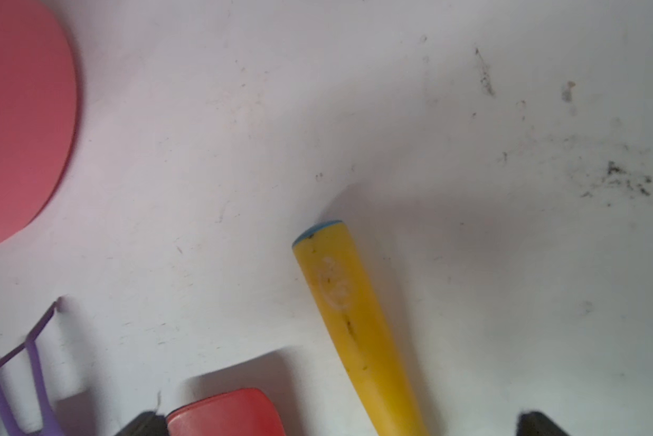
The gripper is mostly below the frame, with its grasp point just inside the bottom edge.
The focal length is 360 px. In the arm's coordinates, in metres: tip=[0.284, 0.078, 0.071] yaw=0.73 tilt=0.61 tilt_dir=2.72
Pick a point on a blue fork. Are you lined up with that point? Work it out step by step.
Blue fork: pixel (361, 352)
Going straight down, the gripper lands at: (375, 378)
Offset right in the image ≈ -0.005 m
Offset up in the image ≈ 0.009 m
Image right, in the arm's axes = (cos(yaw), sin(yaw)) = (cos(0.73), sin(0.73)) = (0.745, 0.667)
Image up, in the arm's axes = (-sin(yaw), cos(yaw)) = (-0.667, 0.745)
Move = offset right × image right + offset up × image up = -0.005 × (0.745, 0.667) + 0.009 × (-0.667, 0.745) = (-0.010, 0.003) m
Target = tip + move = (0.284, 0.078) + (-0.010, 0.003) = (0.274, 0.081) m
Length of the move = √((-0.010)² + 0.003²) = 0.010 m
Lined up (within 0.02 m)? 0.010 < 0.02, so yes
